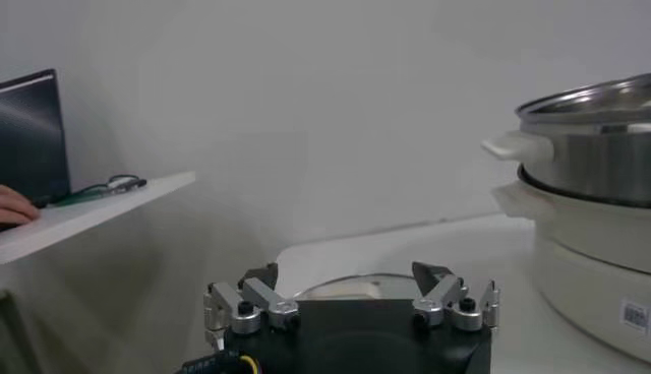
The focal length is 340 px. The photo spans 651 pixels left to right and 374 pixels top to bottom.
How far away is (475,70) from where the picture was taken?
23.47 inches

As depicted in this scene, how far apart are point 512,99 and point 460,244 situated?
0.281 meters

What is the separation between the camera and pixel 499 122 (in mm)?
614

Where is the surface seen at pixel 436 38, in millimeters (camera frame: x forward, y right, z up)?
(590, 192, 270)

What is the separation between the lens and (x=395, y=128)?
642 mm

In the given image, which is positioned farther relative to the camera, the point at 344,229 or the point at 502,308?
the point at 344,229

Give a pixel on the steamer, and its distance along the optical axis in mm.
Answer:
[600,132], 251 mm

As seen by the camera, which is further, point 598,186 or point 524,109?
point 524,109

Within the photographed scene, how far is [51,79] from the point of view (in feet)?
2.164

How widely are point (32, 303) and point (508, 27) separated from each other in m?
1.287

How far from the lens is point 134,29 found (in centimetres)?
65.6

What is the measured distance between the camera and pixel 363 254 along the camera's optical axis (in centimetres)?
60.6

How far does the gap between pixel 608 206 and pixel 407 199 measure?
0.421m

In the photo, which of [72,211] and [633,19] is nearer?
[72,211]

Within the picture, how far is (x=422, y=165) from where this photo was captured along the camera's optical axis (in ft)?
2.143

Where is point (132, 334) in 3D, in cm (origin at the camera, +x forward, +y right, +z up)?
(86.7, -51.3, -37.9)

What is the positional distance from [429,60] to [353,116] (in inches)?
6.66

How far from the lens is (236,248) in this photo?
0.756 meters
